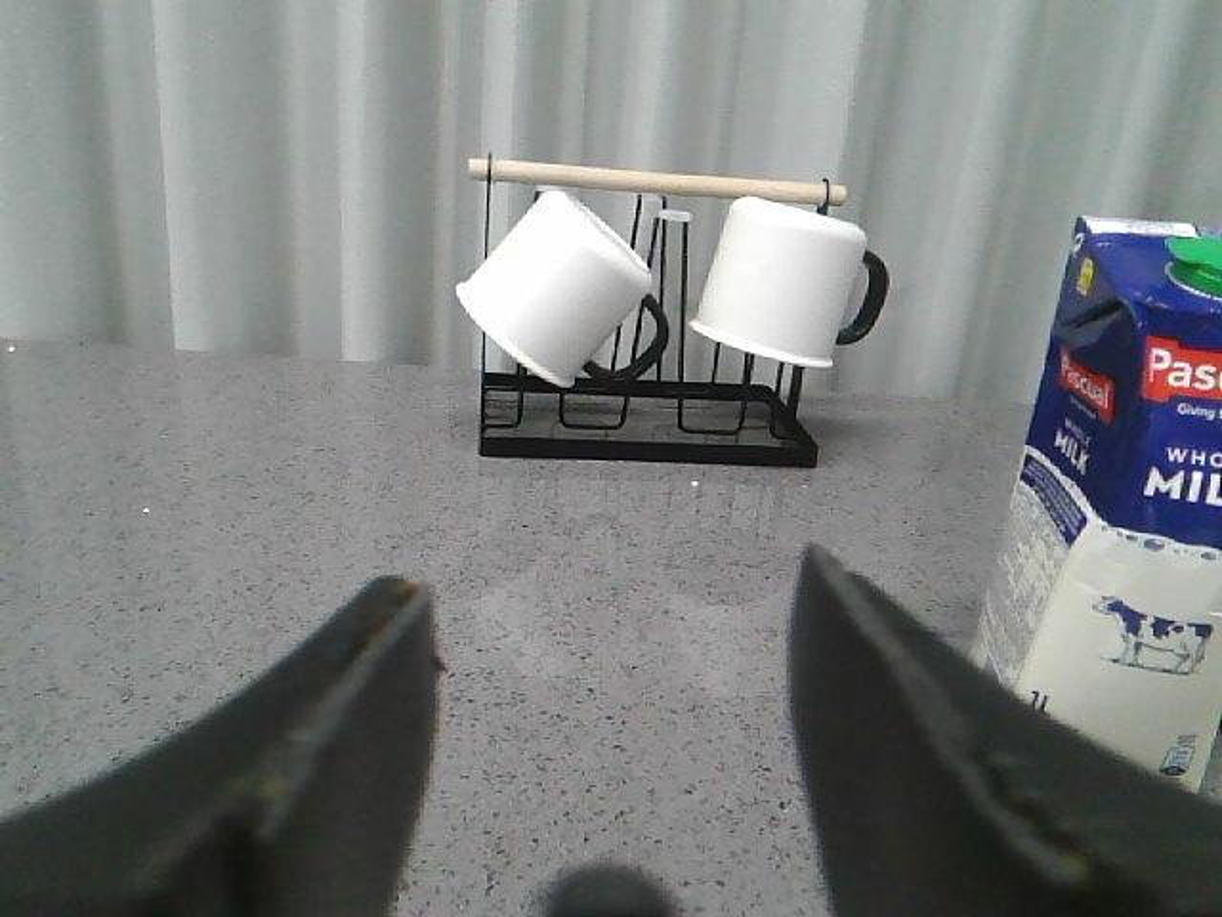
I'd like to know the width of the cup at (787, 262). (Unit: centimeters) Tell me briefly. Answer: roughly 8.8 centimetres
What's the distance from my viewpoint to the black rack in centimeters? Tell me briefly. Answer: Close to 69.3 centimetres.
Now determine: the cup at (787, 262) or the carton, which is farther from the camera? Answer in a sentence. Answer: That would be the cup.
